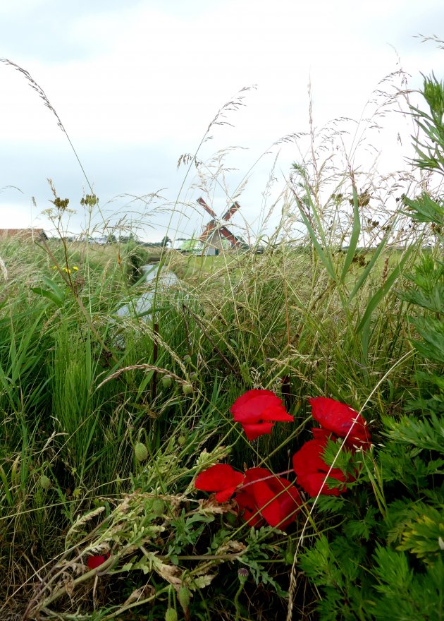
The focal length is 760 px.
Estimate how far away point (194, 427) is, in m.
1.018
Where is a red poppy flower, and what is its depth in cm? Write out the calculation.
Location: (268, 499)
Edges: (243, 484), (295, 515)
Size in the image = √((295 − 243)² + (515 − 484)²) = 61 px
Real size ≈ 7.0 cm
Distance from the camera = focal length × real size ÷ size in the image = 760 × 7.0 ÷ 61 = 87.2 cm
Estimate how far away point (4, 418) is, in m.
1.091
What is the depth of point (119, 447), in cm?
105.0
